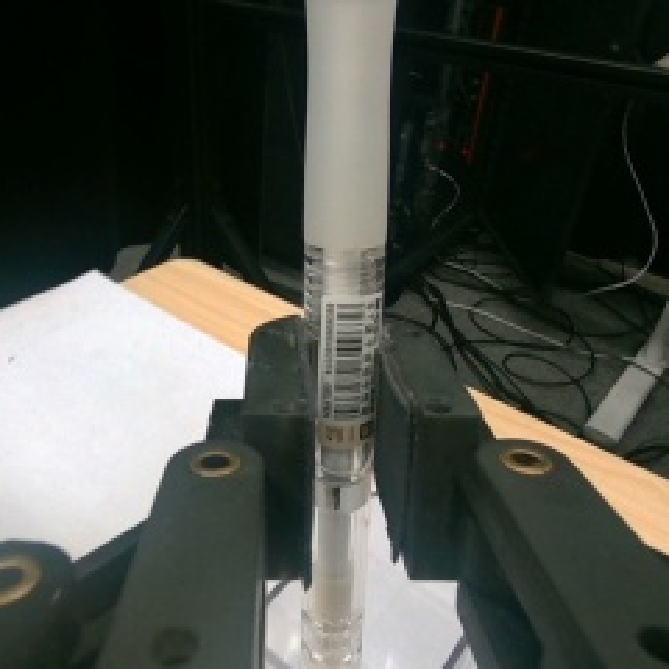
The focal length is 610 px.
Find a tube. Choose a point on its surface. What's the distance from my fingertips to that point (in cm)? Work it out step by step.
Where the fingertips would meet: at (330, 380), depth ≈ 11.2 cm
Tube: at (347, 280), depth ≈ 9.0 cm
Ahead = object depth - fingertip depth = 9.0 - 11.2 = -2.2 cm
Right of the fingertips ≈ 0.1 cm
Down from the fingertips ≈ -1.6 cm
Total distance = sqrt(ahead^2 + right^2 + down^2) = sqrt((-2.2)^2 + 0.1^2 + (-1.6)^2) = 2.7 cm
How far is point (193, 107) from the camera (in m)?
1.23
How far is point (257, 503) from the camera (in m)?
0.07
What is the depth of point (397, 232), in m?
1.67
